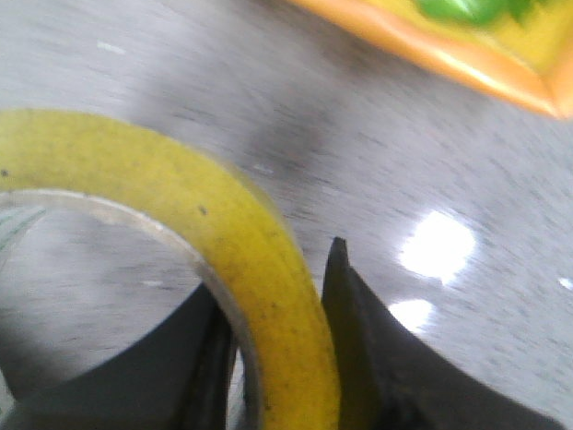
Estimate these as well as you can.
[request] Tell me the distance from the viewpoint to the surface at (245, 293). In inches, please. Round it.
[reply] 3
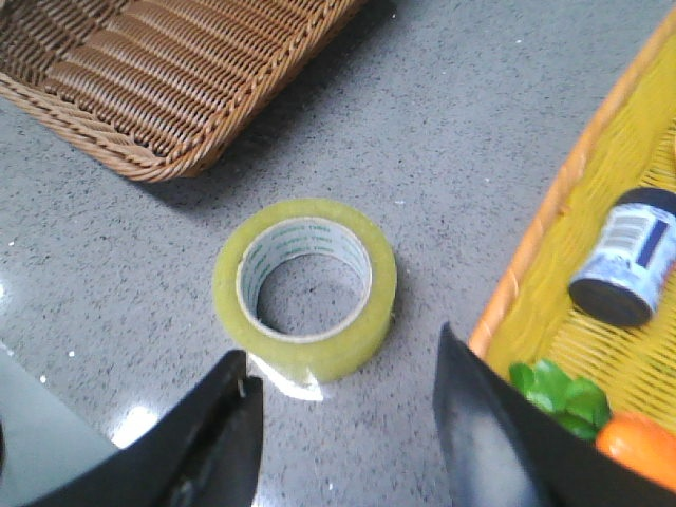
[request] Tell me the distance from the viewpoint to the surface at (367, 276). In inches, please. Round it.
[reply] 12
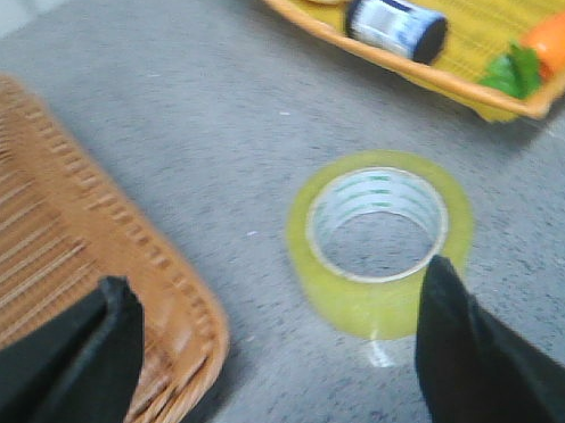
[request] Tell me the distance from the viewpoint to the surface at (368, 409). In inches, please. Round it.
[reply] 13
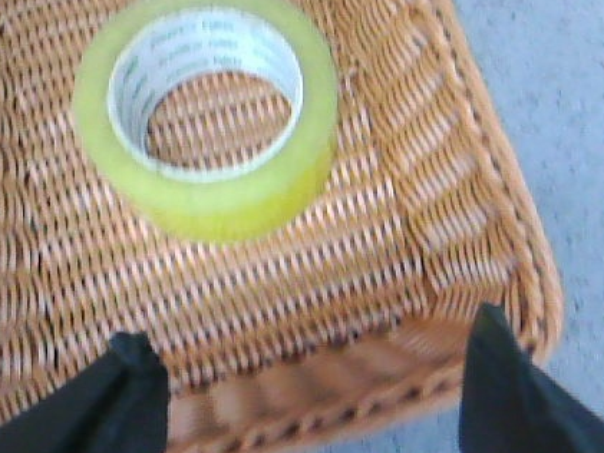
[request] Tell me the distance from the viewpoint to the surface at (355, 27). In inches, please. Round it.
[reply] 14
